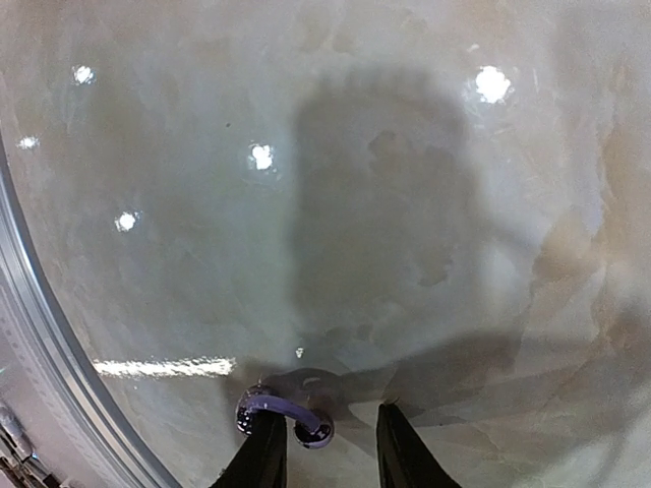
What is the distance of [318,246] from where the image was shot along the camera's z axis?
8.3 cm

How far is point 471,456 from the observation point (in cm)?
9.0

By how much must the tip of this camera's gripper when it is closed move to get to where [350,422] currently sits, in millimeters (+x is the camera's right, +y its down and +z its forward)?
(6, 4, 5)

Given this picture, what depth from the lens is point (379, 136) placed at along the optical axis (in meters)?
0.070

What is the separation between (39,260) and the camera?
0.132 meters

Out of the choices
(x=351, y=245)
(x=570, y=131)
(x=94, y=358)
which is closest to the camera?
(x=570, y=131)

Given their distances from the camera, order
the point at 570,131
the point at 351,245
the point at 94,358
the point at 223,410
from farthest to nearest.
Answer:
the point at 94,358 > the point at 223,410 > the point at 351,245 > the point at 570,131

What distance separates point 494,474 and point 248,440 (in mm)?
84

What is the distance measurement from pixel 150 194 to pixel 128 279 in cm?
3.6

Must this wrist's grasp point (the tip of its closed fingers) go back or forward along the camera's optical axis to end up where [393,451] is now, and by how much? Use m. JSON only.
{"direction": "back", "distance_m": 0.024}

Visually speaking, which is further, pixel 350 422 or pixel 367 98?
pixel 350 422

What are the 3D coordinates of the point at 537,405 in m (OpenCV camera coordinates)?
(0.059, 0.046, 0.078)

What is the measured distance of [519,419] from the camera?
0.266 feet

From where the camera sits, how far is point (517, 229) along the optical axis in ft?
0.220

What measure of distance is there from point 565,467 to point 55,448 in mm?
470

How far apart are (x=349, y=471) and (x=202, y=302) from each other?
0.080m

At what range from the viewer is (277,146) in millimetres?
78

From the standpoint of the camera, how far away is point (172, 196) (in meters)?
0.091

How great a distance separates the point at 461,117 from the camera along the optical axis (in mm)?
64

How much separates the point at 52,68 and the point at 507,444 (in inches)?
8.18

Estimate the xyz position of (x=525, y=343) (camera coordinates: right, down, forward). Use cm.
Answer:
(4.9, 2.5, 7.4)

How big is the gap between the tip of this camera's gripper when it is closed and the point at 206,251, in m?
0.061

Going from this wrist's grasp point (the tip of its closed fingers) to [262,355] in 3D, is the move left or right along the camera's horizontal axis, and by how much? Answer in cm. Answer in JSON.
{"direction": "left", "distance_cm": 2.1}

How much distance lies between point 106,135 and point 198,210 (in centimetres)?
4.5

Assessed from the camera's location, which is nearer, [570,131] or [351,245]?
[570,131]

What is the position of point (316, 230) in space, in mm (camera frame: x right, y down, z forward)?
(-2, -3, 81)
